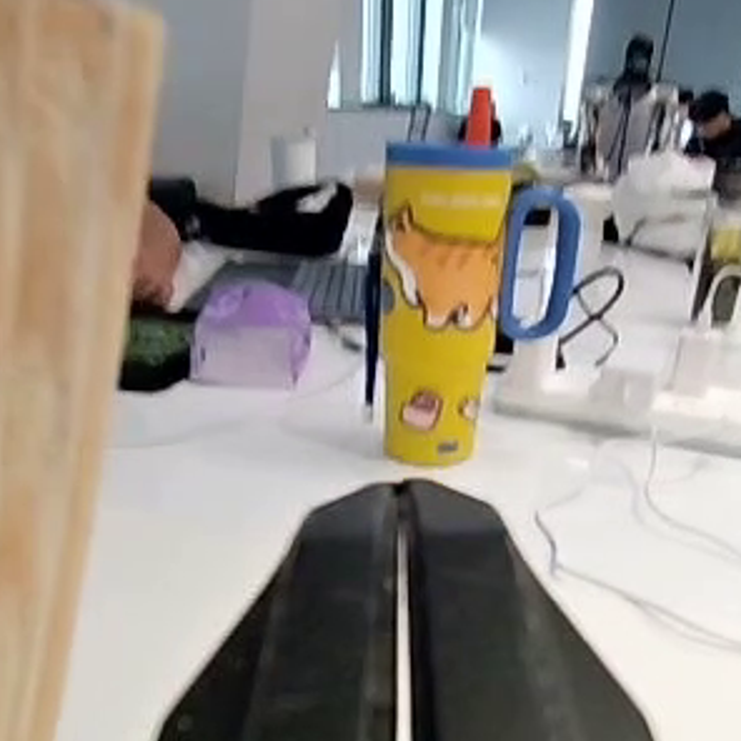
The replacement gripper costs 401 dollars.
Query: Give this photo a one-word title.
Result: Tumbler
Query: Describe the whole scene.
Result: A yellow tumbler with a blue handle and a cartoon cat on it stands on a white table, with a dark gripper pointing toward it. A wooden surface fills the left edge, and a laptop, a purple item and some cables are also on the table. Behind them is a bright, blurry room with windows and a person in a dark cap.
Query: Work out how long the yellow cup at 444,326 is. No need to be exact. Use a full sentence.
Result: A ruler laid along the yellow cup at 444,326 would read about 21 cm.
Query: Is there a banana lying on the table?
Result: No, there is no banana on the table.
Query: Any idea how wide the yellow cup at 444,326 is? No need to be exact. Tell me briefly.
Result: The width of the yellow cup at 444,326 is 8 cm.
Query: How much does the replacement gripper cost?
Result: The replacement gripper costs 401 dollars.
